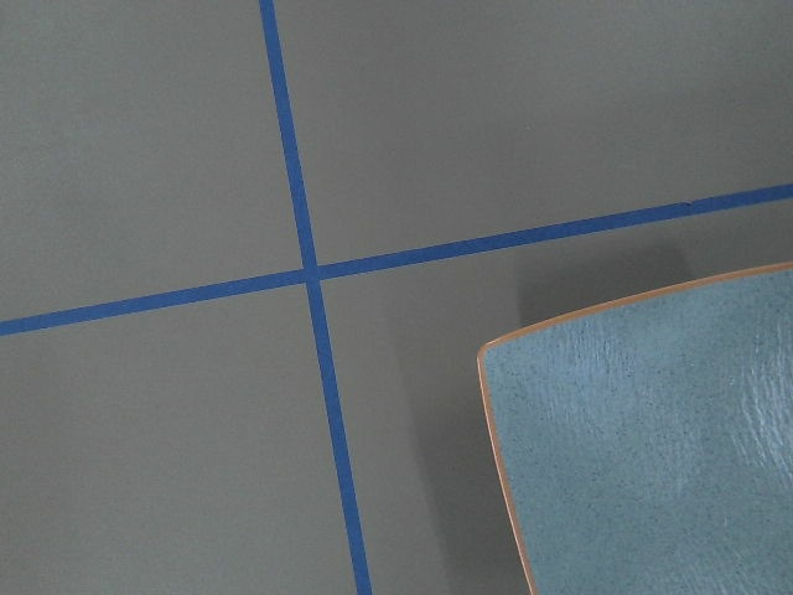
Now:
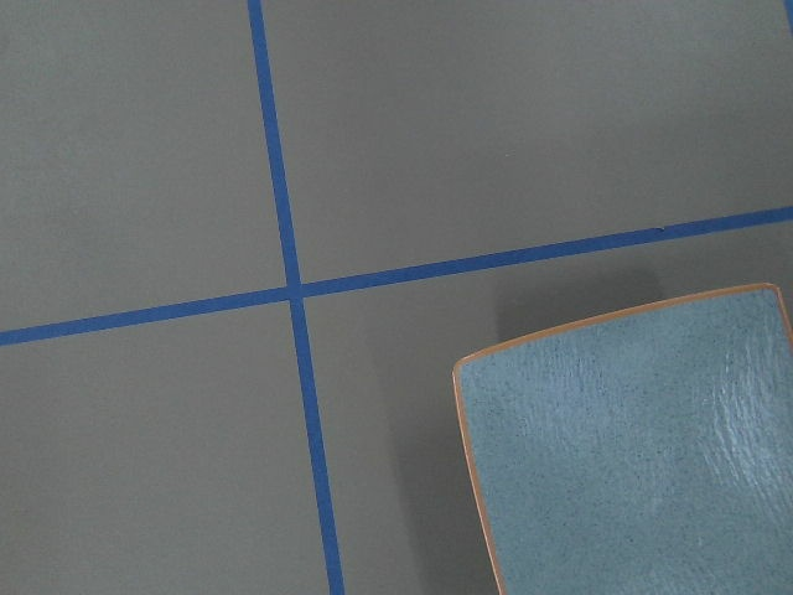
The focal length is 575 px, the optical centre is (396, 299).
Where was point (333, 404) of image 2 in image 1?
[353, 387]
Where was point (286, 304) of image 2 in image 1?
[303, 286]
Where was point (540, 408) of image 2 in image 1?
[566, 391]
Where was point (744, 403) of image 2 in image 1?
[773, 384]
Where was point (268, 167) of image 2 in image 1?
[280, 145]
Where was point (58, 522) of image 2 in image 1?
[81, 507]
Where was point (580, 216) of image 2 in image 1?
[604, 191]
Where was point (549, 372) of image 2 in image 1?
[575, 355]
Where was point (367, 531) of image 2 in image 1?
[389, 512]
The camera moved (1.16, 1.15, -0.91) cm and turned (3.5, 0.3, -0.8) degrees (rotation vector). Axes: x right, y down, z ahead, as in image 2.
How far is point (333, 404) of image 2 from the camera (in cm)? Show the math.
In image 1: (353, 387)
Lens distortion: small
Without the rotation = (353, 387) rotated by (-3.5, -0.3, 0.8) degrees = (348, 423)
Shift in y = 423 − 404 = 19 px
Pixels from centre = 423 − 299 = 124 px
Depth = (focal length × move down − pixels from centre × move ahead) / shift = (575 × 1.15 − 124 × (-0.91)) / 19 = (661.25 − (-112.84)) / 19 = 774.09 / 19 = 40.7 cm
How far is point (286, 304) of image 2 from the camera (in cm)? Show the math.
In image 1: (303, 286)
Lens distortion: small
Without the rotation = (303, 286) rotated by (-3.5, -0.3, 0.8) degrees = (300, 320)
Shift in y = 320 − 304 = 16 px
Pixels from centre = 320 − 299 = 21 px
Depth = (focal length × move down − pixels from centre × move ahead) / shift = (575 × 1.15 − 21 × (-0.91)) / 16 = (661.25 − (-19.11)) / 16 = 680.36 / 16 = 42.5 cm
